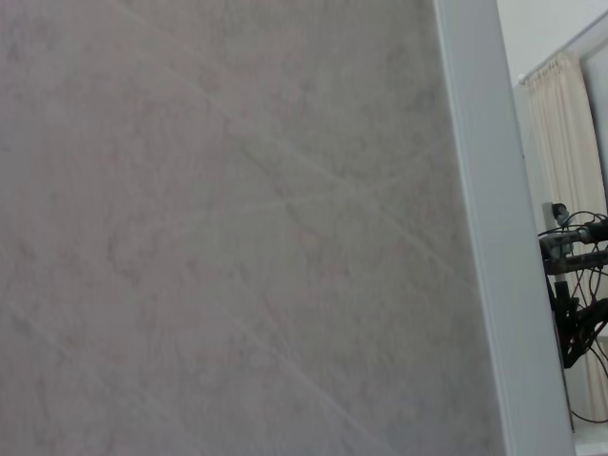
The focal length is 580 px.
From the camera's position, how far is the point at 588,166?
7.862ft

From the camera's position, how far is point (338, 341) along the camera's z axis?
472 mm

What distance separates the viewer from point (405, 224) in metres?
0.491

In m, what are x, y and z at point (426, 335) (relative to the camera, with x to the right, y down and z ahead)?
(0.101, 0.089, 0.476)

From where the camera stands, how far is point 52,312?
465 mm

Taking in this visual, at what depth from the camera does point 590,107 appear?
2572 mm

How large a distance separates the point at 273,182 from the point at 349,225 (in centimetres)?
7.5

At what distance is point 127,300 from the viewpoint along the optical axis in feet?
1.541

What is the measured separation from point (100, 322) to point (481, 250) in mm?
318

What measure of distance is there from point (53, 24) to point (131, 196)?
6.66 inches

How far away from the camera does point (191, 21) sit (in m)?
0.516

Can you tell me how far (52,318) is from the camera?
465 mm

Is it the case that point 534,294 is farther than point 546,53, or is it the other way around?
point 546,53

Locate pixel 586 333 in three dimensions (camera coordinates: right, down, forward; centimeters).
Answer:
(71.6, 26.7, 146.9)

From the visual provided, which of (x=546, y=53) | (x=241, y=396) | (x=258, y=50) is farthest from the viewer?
(x=546, y=53)

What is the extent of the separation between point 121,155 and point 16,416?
0.726 ft

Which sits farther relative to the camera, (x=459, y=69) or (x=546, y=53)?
(x=546, y=53)

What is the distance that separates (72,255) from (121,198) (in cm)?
6.0

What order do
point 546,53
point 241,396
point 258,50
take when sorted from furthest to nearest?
point 546,53 → point 258,50 → point 241,396

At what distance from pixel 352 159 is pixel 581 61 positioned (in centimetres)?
252.9

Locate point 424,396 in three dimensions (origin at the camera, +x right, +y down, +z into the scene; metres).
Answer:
(0.097, 0.136, 0.468)

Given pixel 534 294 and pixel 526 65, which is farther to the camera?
pixel 526 65

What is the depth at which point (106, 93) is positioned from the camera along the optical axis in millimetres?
501
